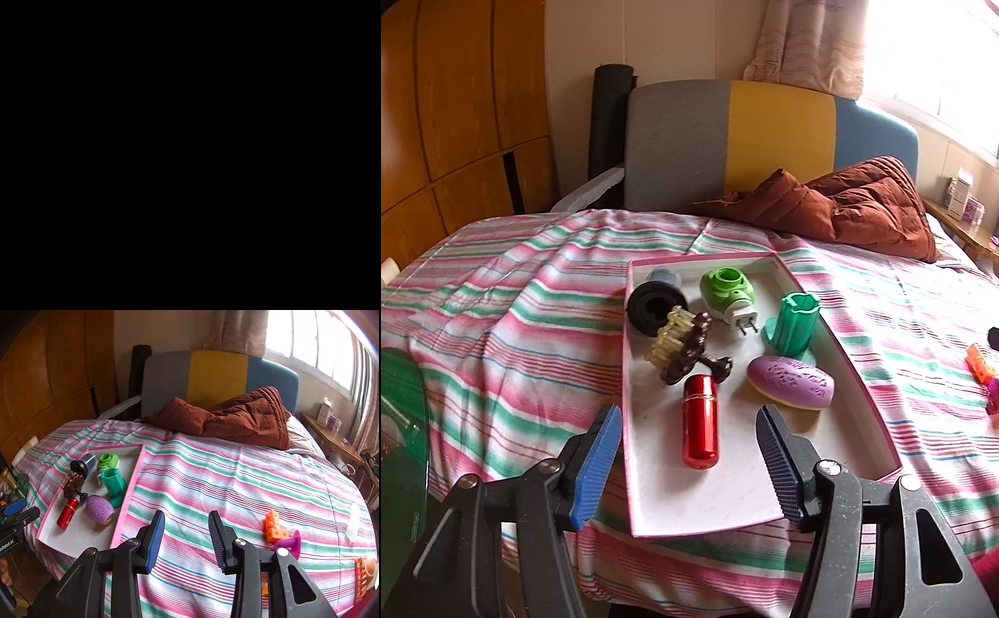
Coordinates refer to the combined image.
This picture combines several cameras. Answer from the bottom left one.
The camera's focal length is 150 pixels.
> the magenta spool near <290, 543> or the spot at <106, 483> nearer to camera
the magenta spool near <290, 543>
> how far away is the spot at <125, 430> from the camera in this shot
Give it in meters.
roughly 0.49m
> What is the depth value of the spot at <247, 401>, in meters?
roughly 0.53m
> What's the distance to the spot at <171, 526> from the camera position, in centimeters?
roughly 23cm
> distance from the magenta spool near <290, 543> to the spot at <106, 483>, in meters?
roughly 0.34m
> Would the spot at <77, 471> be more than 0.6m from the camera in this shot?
no
